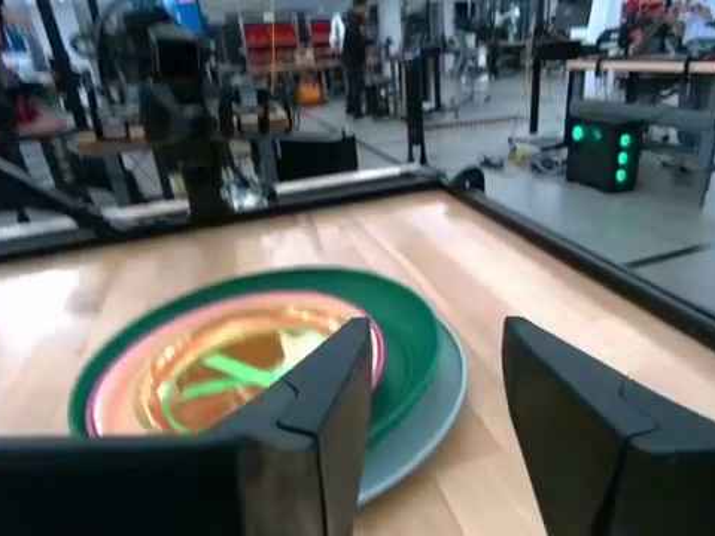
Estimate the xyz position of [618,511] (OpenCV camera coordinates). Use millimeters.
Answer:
(34, 32, 60)

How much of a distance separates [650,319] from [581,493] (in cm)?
38.0

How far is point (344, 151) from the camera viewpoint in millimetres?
2790

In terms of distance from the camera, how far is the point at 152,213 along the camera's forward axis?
29.98 inches

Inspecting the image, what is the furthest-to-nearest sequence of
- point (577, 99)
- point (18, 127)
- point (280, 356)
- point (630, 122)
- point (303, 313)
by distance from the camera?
point (577, 99) → point (630, 122) → point (18, 127) → point (303, 313) → point (280, 356)

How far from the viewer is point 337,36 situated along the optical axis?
4523 mm

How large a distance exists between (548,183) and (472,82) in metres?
1.841

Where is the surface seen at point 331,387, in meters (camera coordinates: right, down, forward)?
(-0.004, 0.018, 0.073)

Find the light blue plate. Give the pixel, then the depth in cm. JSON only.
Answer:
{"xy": [437, 419], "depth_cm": 29.3}

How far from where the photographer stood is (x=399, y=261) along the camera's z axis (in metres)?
0.547

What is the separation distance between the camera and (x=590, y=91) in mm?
3799

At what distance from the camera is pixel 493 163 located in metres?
3.905

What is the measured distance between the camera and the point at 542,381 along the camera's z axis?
0.082 m

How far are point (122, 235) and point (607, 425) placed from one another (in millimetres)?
743

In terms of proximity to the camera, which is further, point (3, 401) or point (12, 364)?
point (12, 364)

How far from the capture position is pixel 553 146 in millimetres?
3826

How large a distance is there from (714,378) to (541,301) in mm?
148

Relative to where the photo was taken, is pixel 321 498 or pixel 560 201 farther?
pixel 560 201
